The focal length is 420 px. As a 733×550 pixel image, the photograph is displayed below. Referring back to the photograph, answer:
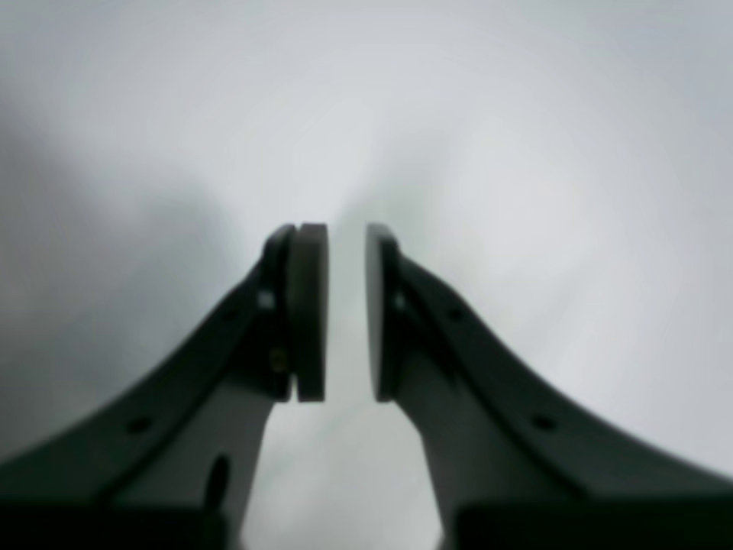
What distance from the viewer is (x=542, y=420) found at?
6.0 cm

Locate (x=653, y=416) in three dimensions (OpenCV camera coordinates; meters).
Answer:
(0.157, 0.078, 0.237)

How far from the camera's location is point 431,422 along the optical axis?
0.084 metres

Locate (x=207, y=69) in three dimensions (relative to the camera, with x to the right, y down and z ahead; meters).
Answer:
(-0.098, -0.126, 0.251)

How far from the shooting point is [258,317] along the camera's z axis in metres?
0.085

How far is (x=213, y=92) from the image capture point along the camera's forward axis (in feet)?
0.812

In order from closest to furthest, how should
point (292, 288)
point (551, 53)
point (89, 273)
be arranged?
point (292, 288), point (89, 273), point (551, 53)

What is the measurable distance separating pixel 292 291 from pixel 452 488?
0.049 metres

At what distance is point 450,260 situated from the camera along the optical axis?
0.243 m

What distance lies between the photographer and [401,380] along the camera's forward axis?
0.099 m

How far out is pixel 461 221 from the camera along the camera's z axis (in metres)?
0.251

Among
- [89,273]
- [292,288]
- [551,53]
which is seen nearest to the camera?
[292,288]

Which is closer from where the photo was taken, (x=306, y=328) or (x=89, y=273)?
(x=306, y=328)

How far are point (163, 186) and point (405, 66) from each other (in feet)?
0.558

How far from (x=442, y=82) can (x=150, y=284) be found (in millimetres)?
217

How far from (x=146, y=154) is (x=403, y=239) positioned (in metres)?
0.153

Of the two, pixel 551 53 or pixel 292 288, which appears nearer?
pixel 292 288

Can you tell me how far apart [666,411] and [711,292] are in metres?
0.083

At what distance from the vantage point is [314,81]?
0.856ft

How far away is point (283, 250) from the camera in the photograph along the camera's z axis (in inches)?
3.84

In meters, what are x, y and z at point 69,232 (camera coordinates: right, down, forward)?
(-0.157, -0.022, 0.211)

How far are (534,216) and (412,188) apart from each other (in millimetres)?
76

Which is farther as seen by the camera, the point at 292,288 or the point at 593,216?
the point at 593,216
